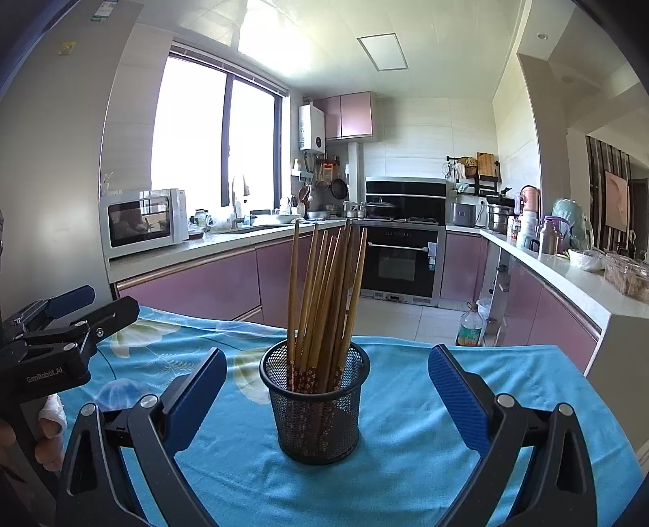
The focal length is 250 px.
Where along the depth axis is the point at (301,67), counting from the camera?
1.650m
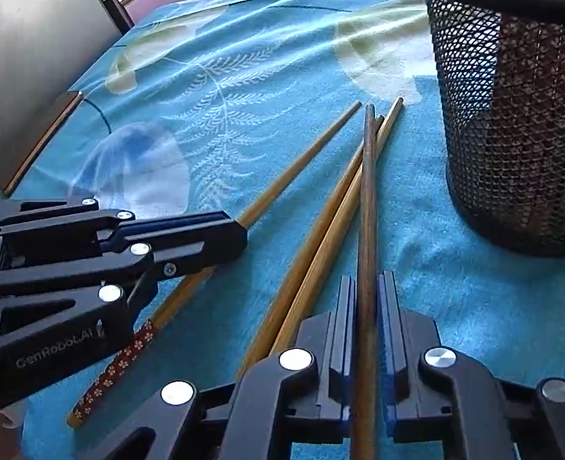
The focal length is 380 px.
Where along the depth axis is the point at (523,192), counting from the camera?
0.096m
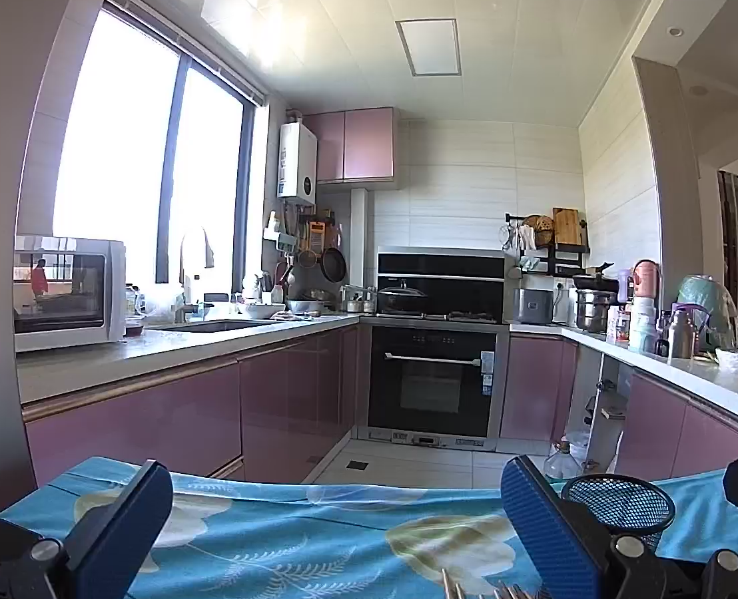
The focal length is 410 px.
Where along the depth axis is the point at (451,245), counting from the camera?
2.924m
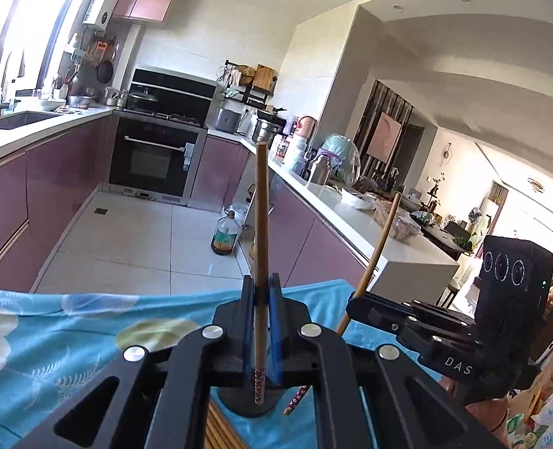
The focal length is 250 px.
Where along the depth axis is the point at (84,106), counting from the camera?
1.359m
